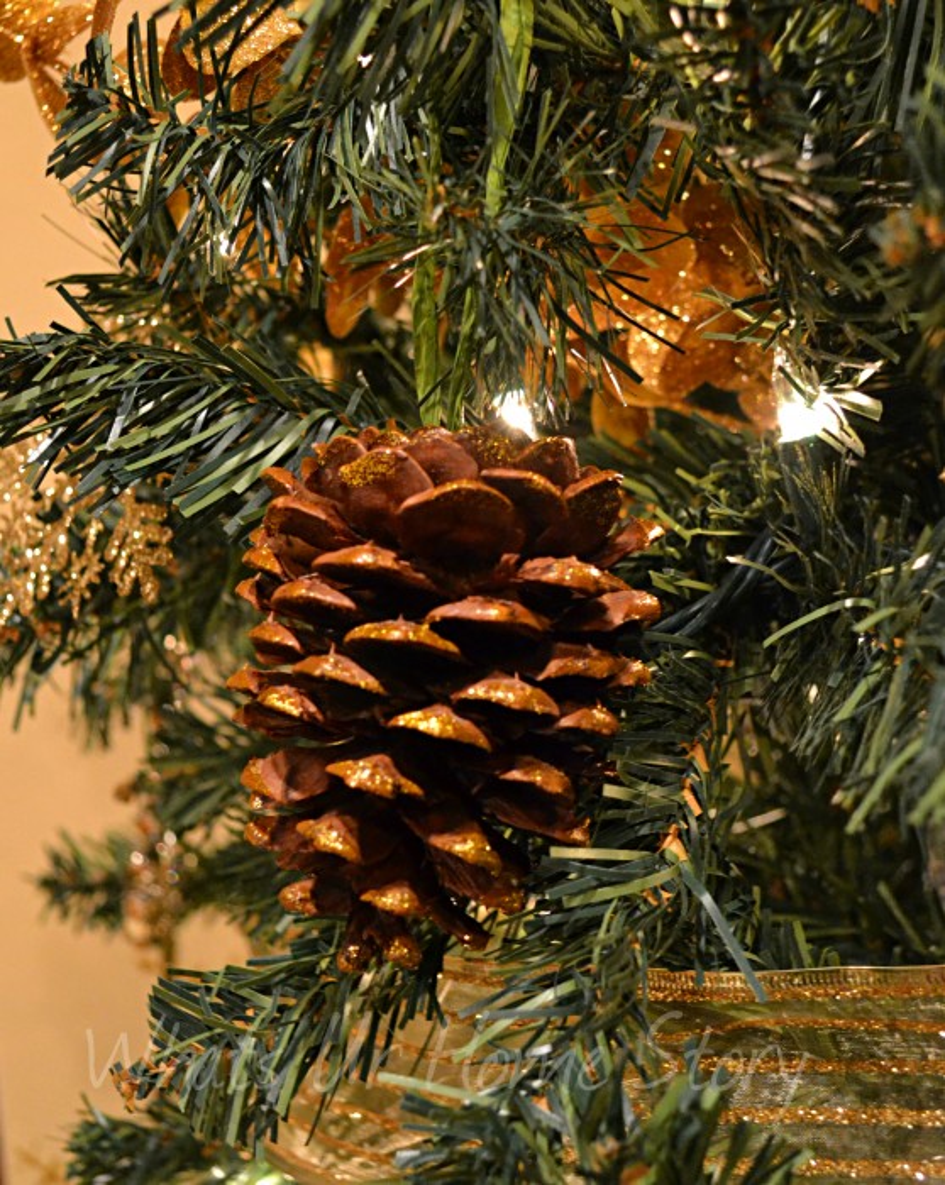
Could you tell me how far apart the gold decoration at column 674, row 310 and the pine cone ornament at column 434, row 672 really are (meters)? Number only.
0.128

What would you say the width of the pine cone ornament is (meters)? Number only.
0.068

Determine the length of the pine cone ornament. Answer in meters. Number only.
0.100

